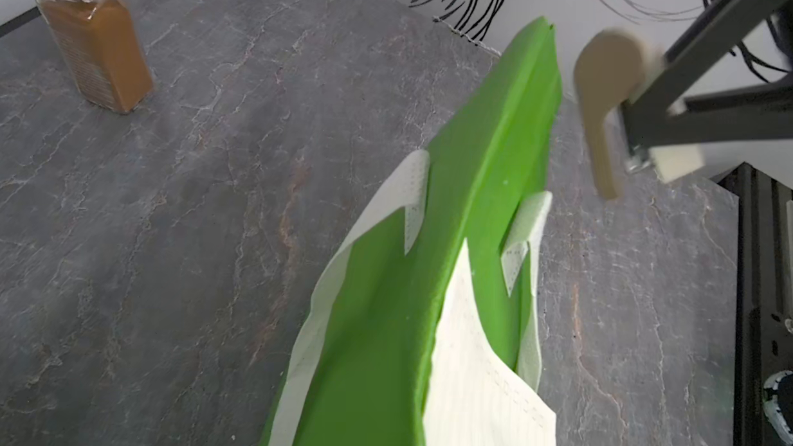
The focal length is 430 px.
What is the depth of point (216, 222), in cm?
33.9
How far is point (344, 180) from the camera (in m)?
0.389
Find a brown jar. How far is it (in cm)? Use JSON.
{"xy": [83, 7], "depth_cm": 29.2}
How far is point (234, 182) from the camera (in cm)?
35.9
